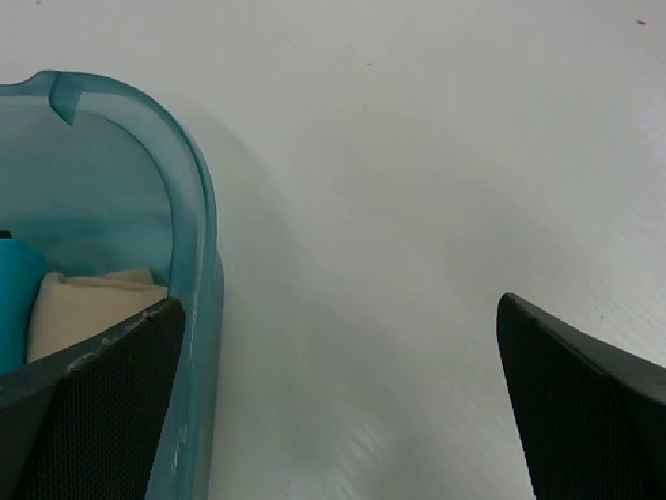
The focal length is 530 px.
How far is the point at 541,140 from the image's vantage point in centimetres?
24.9

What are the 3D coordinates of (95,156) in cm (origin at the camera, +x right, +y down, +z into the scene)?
(-11.1, -4.4, 25.0)

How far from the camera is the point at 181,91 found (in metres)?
0.297

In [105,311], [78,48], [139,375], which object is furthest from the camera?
[78,48]

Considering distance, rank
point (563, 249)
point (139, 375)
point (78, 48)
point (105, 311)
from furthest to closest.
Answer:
1. point (78, 48)
2. point (563, 249)
3. point (105, 311)
4. point (139, 375)

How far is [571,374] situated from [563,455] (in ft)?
0.058

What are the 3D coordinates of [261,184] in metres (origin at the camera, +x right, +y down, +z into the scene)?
(-0.036, -0.034, 0.273)

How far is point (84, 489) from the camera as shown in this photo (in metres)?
0.095

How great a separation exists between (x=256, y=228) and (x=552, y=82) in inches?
6.38

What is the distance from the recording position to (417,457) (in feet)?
0.744

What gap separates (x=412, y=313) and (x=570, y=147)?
0.351 ft

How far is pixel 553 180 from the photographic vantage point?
24.3cm

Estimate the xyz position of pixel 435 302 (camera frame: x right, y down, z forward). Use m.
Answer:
(0.046, 0.024, 0.241)

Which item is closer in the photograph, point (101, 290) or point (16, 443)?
point (16, 443)

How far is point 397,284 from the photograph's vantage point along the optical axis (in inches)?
9.70

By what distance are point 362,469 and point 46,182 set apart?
215 millimetres

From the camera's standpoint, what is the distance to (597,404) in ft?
0.295

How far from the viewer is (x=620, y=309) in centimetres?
22.4

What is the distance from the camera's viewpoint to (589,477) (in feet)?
0.306

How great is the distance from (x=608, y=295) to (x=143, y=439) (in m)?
0.194

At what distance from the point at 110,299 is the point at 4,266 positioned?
4.3cm

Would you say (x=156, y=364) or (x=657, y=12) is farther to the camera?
(x=657, y=12)

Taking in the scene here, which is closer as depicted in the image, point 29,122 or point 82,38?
point 29,122
